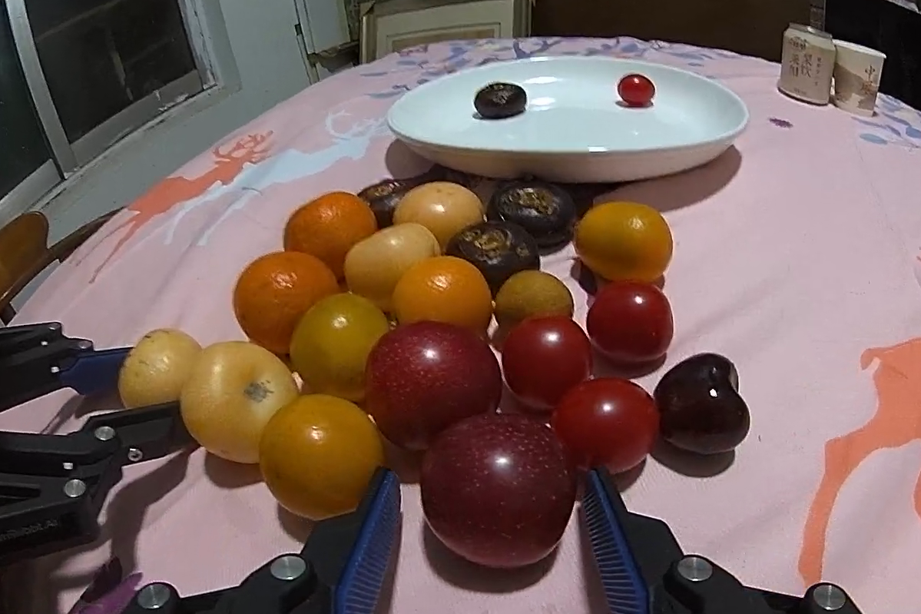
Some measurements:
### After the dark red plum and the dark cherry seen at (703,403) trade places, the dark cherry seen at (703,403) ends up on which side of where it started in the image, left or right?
left

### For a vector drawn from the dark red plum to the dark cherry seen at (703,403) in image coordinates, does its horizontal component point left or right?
right

